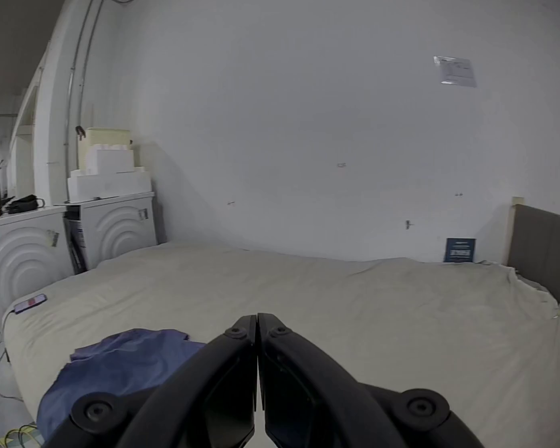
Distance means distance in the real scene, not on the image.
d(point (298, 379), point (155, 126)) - 1.852m.
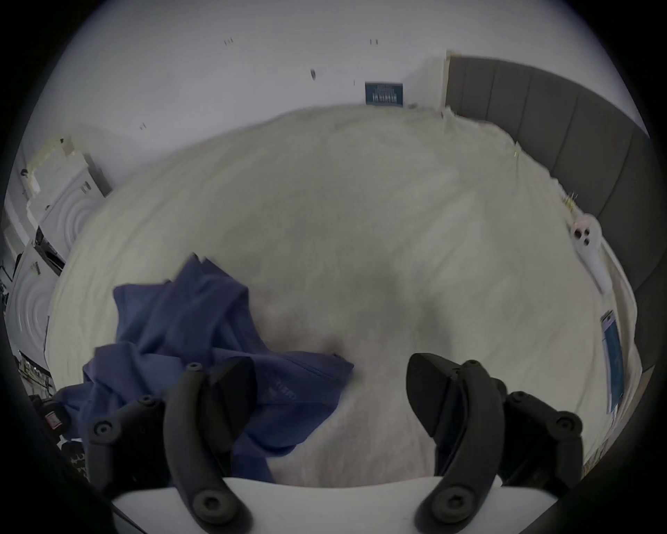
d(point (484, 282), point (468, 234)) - 0.061m.
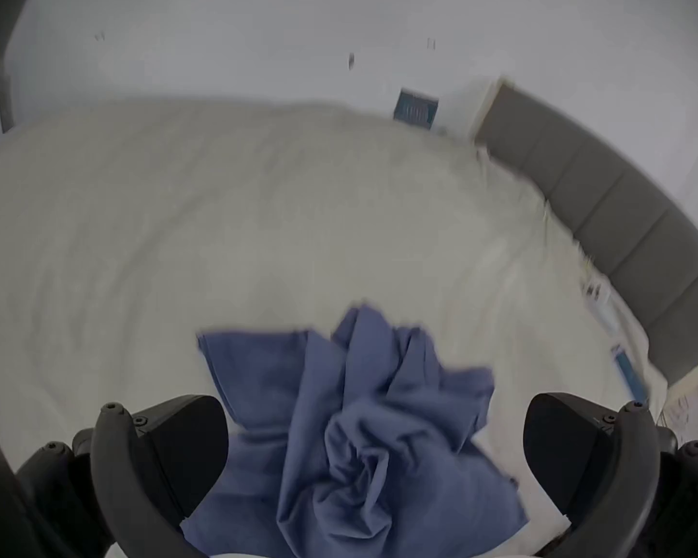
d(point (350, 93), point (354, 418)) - 1.037m.
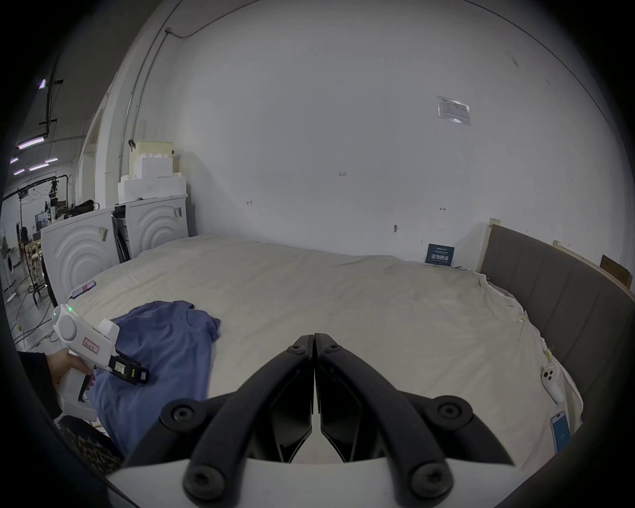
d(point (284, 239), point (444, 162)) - 1.110m.
